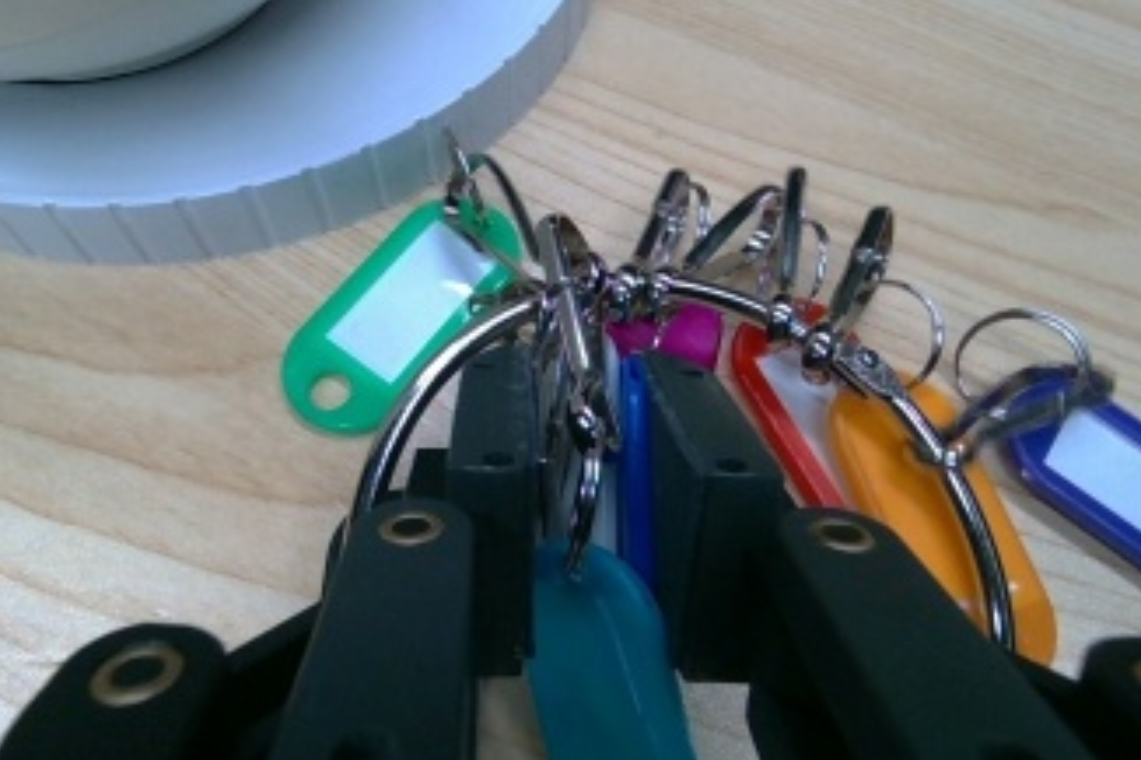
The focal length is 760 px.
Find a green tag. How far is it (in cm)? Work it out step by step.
Location: (393, 309)
Opposite edges: (301, 417), (463, 242)
Apparent size = sqrt((463 - 301)**2 + (417 - 242)**2) = 238 px
Real size ~ 4.0 cm
Depth = focal length * real size / apparent size = 760 * 4.0 / 238 = 12.8 cm
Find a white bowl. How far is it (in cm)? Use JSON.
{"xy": [5, 26], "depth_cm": 9.3}
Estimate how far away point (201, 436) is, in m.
0.117
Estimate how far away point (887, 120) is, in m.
0.146
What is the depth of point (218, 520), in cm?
11.2
